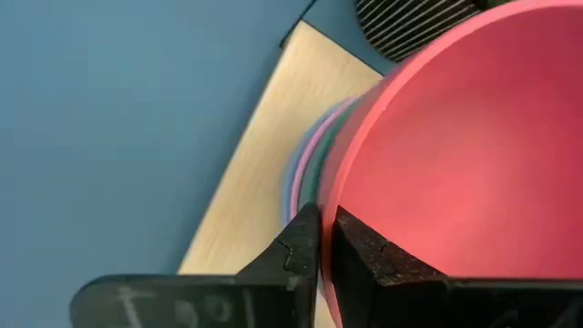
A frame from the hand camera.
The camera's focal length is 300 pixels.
Operator: What's the range from the camera to pixel 199,153?
Robot: 10.5 in.
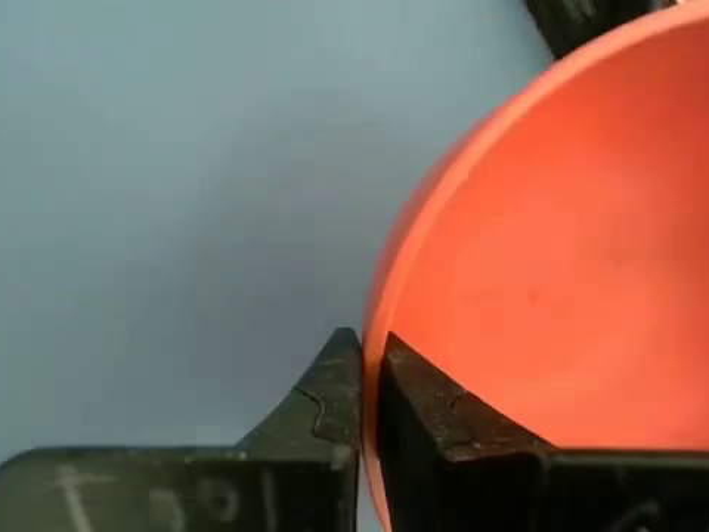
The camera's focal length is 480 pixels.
Operator: What's the range from the camera to pixel 430,379?
Robot: 3.1 in.
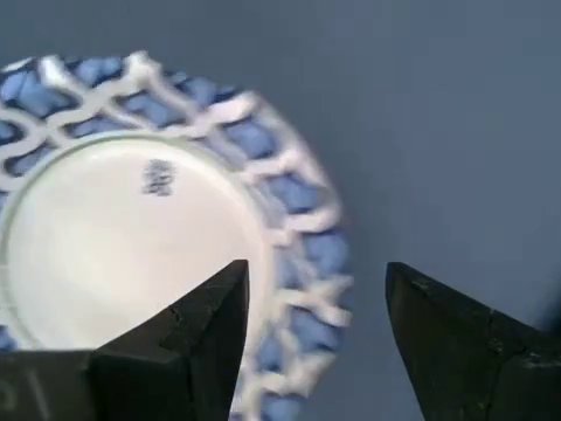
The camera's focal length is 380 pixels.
Operator: What's the range from the camera to pixel 455,143?
Robot: 7.4 in.
